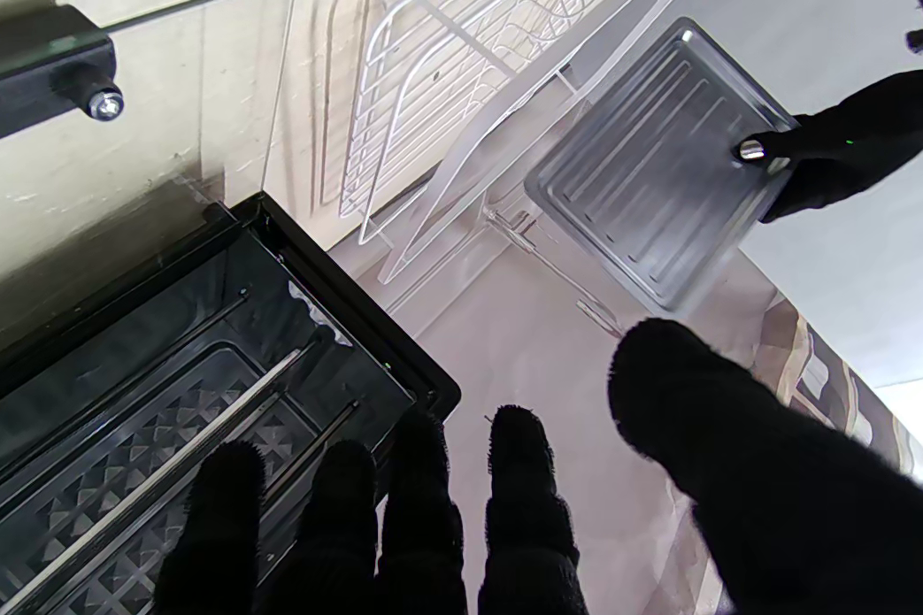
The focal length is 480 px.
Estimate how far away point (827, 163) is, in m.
0.385
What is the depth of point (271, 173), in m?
0.330
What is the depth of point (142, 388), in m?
0.357
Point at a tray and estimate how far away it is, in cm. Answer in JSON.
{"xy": [655, 168], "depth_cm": 40.3}
